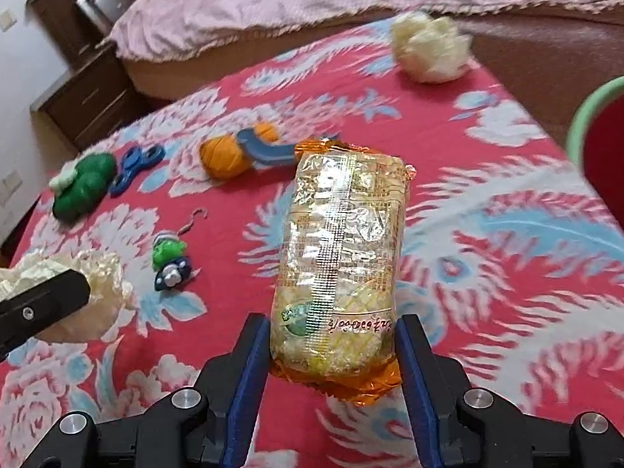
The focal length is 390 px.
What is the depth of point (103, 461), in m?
0.06
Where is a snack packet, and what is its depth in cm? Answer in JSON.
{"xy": [339, 259], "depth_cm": 12.6}
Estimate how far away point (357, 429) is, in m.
0.15
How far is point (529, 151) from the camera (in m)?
0.21
